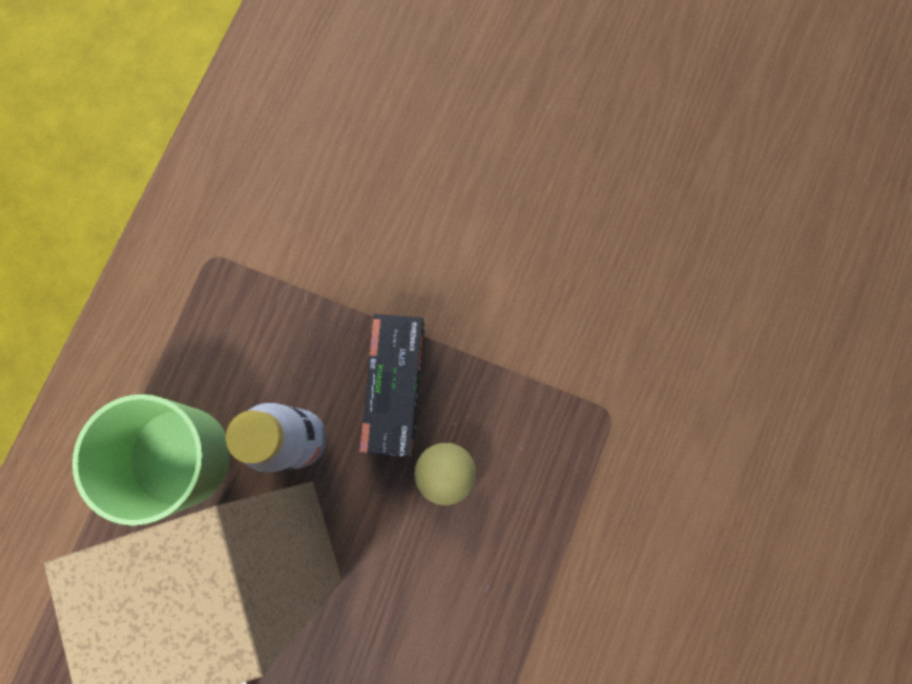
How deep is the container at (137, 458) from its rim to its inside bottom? 7 centimeters
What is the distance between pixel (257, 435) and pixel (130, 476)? 16 centimeters
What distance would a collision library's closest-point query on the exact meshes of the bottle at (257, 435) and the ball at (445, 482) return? 7 centimeters
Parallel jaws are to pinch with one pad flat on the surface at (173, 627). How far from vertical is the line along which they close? 0 degrees
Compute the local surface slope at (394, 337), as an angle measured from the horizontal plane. 0 degrees
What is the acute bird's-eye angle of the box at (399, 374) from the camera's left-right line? 85 degrees
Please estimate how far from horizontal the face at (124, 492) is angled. 87 degrees
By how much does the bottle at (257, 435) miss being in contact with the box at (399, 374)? 3 centimeters
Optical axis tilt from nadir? 8 degrees
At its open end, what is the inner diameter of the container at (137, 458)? 8 centimeters
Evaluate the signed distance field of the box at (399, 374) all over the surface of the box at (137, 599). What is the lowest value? 4 centimeters
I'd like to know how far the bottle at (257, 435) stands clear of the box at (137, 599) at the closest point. 1 centimeter
